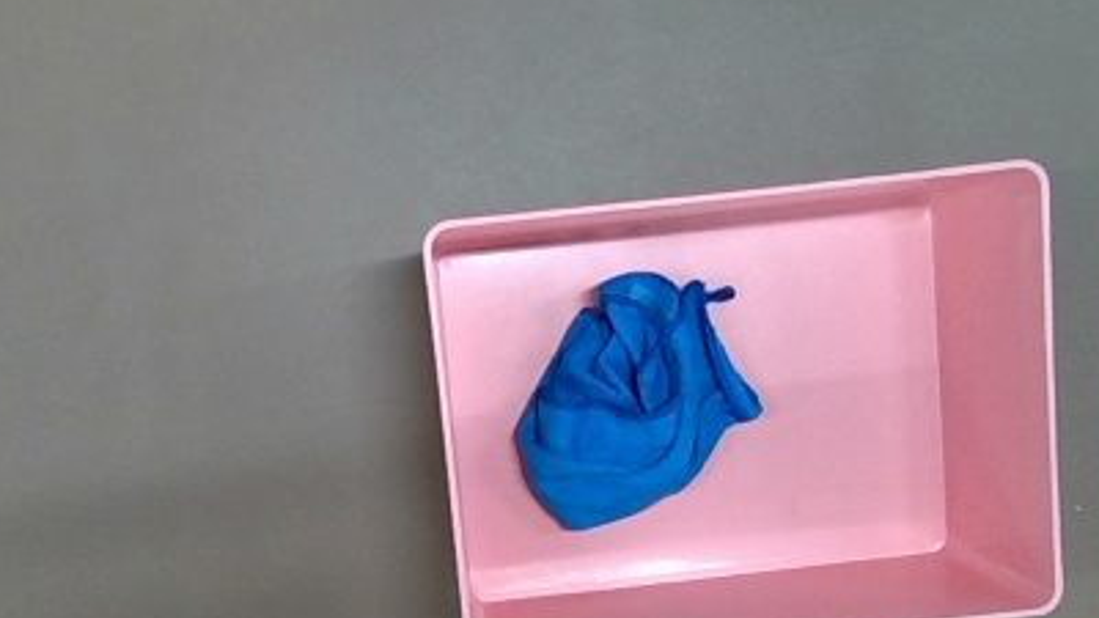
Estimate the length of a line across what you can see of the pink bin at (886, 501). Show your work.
Actual size ≈ 32.9 cm
Edges: (447, 451), (1051, 388)
Size in the image = √((1051 - 447)² + (451 - 388)²) = 607 px
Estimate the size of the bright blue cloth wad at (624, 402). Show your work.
Actual size ≈ 14.1 cm
Edges: (533, 490), (710, 321)
Size in the image = √((710 - 533)² + (490 - 321)²) = 245 px
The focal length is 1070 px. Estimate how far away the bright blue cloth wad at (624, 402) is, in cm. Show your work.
Distance from the camera = focal length × actual size / size in the image = 1070 × 14.1 / 245 = 61.6 cm
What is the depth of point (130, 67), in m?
0.616
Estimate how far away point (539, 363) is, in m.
0.639
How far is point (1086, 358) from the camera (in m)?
0.639
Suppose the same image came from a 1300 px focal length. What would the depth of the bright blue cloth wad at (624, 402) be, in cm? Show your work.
Distance from the camera = focal length × actual size / size in the image = 1300 × 14.1 / 245 = 74.8 cm
